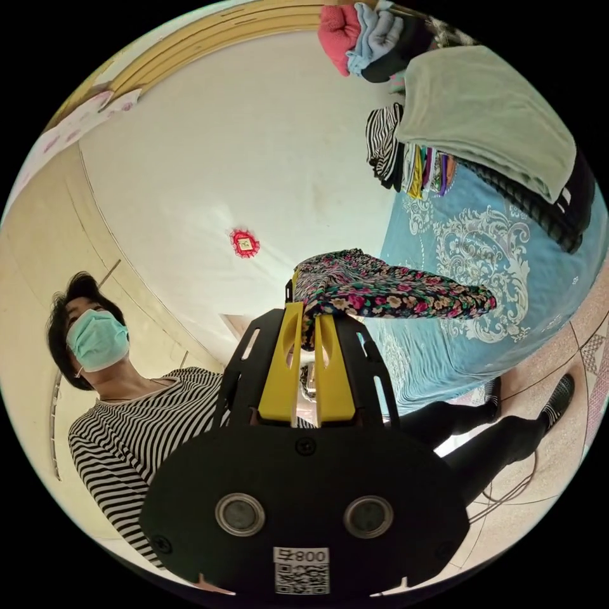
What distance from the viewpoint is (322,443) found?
0.150ft

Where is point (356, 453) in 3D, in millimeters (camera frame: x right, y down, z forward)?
(15, 43, 42)

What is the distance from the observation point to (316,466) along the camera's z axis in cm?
4.0

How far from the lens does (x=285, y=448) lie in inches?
1.74

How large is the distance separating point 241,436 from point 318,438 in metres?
0.024

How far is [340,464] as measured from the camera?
4.0cm

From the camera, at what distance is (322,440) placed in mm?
46

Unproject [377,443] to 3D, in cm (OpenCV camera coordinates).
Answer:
(2.2, 4.1, 4.4)

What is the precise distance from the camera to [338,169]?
0.918m

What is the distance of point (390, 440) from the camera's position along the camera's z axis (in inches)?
1.76

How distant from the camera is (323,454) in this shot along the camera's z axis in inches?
1.69

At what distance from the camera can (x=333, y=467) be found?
39 millimetres

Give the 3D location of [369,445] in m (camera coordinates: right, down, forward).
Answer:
(0.020, 0.041, 0.044)
